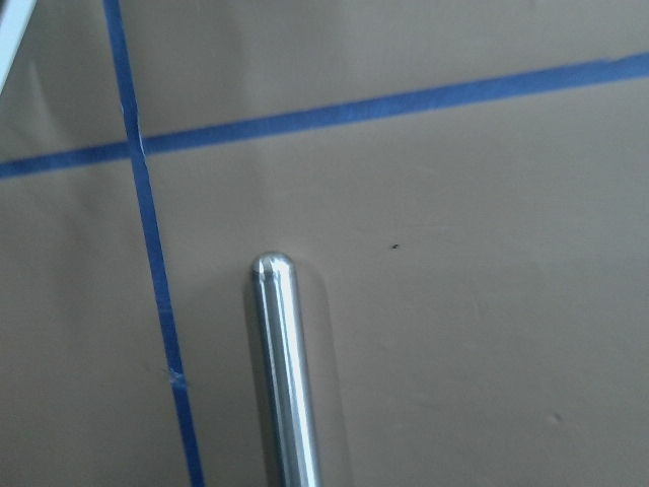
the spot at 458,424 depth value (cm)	24.2
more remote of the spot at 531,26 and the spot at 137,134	spot at 137,134
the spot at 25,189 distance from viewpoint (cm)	28.2
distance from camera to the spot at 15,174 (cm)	28.2
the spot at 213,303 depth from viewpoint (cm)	26.4
